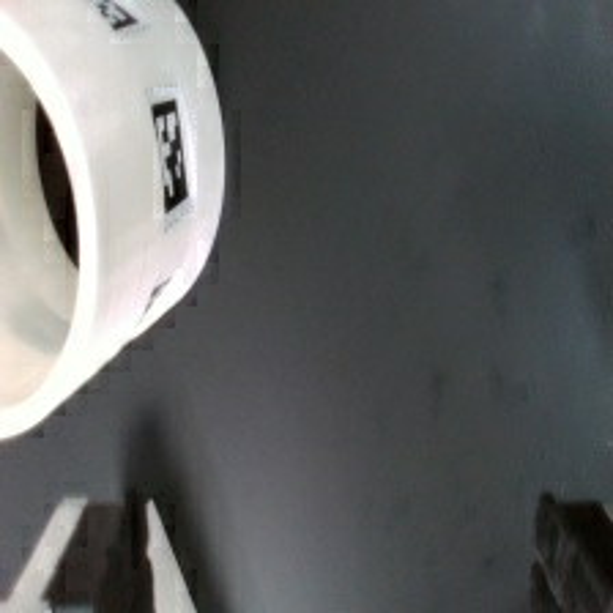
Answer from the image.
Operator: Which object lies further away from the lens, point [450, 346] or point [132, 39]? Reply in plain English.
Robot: Point [450, 346].
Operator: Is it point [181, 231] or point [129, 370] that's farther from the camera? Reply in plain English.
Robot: Point [129, 370] is the farther one.
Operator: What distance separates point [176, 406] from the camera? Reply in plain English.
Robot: Approximately 8.5 inches.
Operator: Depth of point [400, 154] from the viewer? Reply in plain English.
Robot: It's roughly 7.9 inches from the lens.
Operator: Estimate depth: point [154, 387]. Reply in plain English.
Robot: About 8.5 inches.
